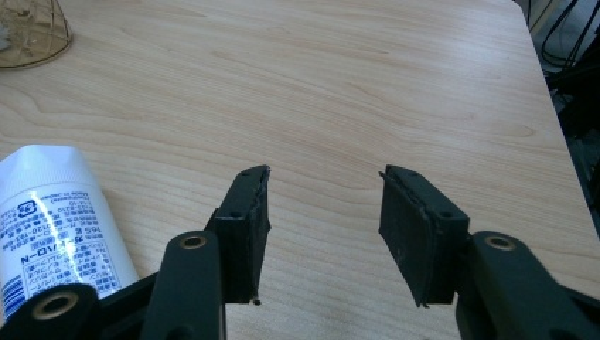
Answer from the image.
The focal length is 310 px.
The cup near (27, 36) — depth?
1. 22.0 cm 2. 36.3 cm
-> 1
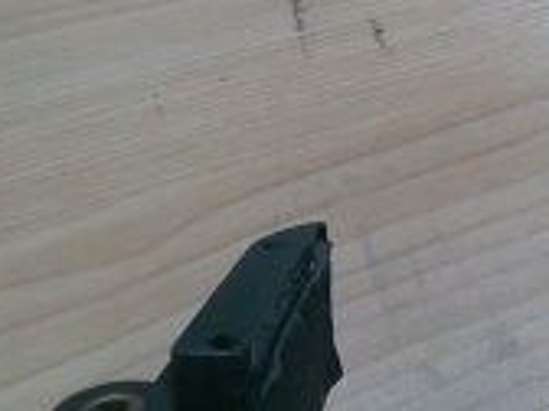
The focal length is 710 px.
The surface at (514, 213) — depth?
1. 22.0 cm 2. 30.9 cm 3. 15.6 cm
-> 3
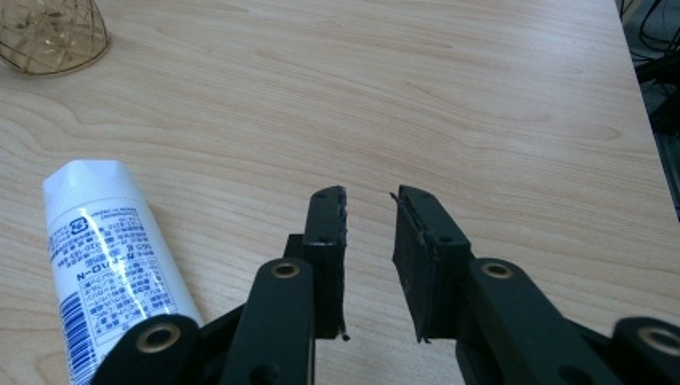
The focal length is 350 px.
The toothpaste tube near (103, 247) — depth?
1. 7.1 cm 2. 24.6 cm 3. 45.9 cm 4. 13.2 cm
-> 4
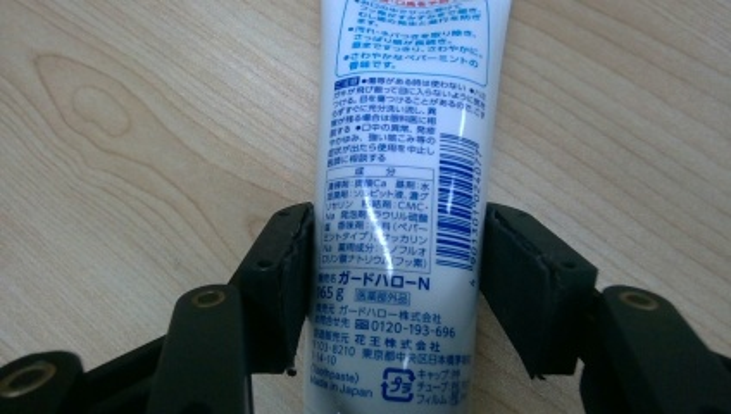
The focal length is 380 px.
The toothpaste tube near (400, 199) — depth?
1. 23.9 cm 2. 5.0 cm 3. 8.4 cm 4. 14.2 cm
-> 3
